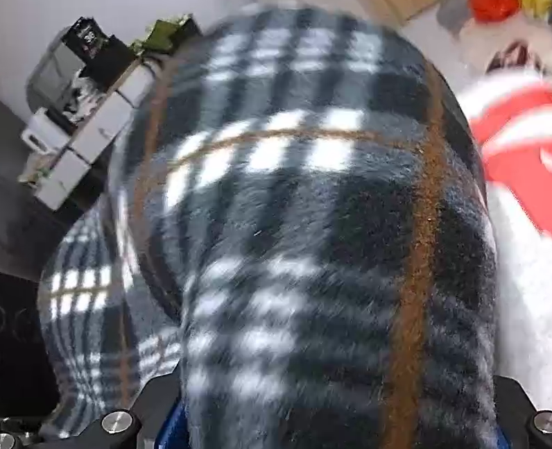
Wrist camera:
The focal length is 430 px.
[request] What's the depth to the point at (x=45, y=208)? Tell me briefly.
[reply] 208 cm from the camera.
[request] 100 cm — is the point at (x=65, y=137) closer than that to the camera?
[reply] nope
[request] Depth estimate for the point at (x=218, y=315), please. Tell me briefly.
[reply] 8 cm.
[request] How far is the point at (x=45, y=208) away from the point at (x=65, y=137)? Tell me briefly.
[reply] Close to 52 cm.
